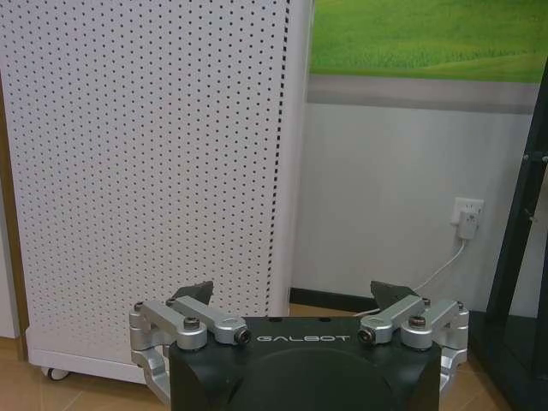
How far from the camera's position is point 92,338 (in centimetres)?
72.4

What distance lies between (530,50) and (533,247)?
0.572 m

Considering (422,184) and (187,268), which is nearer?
(187,268)

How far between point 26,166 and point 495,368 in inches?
44.63

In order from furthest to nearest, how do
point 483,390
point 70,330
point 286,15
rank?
point 483,390, point 70,330, point 286,15

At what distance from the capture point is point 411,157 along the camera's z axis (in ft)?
3.397

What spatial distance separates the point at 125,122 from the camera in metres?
0.595

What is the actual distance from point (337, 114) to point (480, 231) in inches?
22.83

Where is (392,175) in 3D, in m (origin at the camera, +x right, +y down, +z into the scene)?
(0.372, -0.112, 1.057)

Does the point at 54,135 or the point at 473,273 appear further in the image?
the point at 473,273

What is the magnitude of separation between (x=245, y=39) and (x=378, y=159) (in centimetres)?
64.9

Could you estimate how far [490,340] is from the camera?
91.4 cm

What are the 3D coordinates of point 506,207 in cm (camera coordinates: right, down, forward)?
(71.1, -1.0, 102.2)

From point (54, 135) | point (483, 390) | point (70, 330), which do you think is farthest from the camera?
point (483, 390)

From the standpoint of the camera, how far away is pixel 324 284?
1.178 m

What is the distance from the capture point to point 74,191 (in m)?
0.642

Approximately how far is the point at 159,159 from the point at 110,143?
97 mm

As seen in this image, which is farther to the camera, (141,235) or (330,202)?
(330,202)

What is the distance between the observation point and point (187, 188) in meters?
0.605

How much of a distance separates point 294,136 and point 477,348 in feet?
2.576

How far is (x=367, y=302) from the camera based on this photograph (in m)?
1.147

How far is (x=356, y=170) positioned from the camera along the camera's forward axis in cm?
107.2

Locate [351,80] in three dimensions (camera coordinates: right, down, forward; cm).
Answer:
(23.3, -39.4, 101.2)
